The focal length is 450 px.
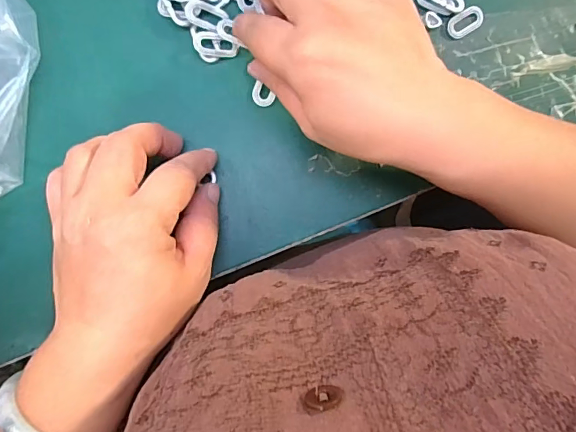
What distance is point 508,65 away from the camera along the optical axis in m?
0.284

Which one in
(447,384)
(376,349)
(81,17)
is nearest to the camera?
(447,384)

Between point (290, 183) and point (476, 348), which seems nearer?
point (476, 348)

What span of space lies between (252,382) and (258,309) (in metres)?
0.045

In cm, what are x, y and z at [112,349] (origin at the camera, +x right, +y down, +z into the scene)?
(-8.1, 6.2, 21.5)

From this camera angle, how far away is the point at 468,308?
0.154 m

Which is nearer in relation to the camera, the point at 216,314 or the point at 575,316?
the point at 575,316

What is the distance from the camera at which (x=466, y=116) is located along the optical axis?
206 millimetres

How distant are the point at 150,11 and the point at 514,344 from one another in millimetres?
266

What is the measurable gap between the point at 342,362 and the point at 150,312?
0.331 feet

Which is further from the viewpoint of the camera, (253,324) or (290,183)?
(290,183)

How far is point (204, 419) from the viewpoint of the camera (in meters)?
0.155

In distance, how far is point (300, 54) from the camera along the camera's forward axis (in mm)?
197

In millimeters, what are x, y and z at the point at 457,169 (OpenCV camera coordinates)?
(84, -23, 213)

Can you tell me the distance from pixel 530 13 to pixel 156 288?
294 millimetres

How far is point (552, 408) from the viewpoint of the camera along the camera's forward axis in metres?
0.121

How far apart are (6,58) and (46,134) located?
44mm

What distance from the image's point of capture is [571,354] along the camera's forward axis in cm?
12.9

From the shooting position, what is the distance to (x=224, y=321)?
0.664ft

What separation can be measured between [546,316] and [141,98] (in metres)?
0.246

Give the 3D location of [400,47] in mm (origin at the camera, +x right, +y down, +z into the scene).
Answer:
(53, -80, 206)

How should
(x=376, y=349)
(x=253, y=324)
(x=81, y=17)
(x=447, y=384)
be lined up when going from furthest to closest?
(x=81, y=17) → (x=253, y=324) → (x=376, y=349) → (x=447, y=384)

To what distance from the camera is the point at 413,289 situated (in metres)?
0.177
